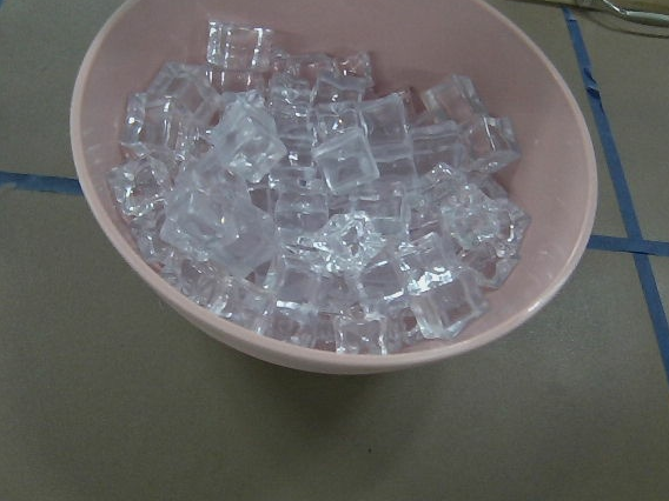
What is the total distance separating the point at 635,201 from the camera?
1.161 ft

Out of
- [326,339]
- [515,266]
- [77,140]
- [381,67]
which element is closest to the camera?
[77,140]

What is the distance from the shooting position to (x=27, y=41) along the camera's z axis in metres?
0.33

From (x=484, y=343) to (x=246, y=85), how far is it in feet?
0.55

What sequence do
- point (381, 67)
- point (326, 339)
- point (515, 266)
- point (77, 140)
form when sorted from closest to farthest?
point (77, 140), point (326, 339), point (515, 266), point (381, 67)

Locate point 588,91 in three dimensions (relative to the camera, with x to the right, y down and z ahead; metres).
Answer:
(0.181, -0.114, 0.396)

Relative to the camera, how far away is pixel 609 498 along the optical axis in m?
0.26

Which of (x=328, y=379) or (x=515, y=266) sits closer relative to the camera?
(x=515, y=266)

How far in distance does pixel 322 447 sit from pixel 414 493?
0.150ft

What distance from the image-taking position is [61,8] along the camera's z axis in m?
0.34

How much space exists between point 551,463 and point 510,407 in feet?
0.10

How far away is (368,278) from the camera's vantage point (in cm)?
22.0

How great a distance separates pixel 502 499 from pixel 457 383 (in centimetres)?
5.5

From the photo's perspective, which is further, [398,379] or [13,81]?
[13,81]

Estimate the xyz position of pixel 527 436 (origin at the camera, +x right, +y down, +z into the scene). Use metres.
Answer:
(0.094, 0.091, 0.267)

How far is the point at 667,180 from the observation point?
36.7 centimetres

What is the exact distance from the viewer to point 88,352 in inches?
9.75

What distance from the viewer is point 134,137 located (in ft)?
0.74

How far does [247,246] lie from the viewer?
0.21m

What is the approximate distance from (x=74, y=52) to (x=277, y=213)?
0.642 ft

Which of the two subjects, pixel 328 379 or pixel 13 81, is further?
pixel 13 81

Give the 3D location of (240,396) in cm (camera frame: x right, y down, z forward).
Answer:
(-4.3, 6.8, 25.1)

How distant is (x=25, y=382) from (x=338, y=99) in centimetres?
19.3
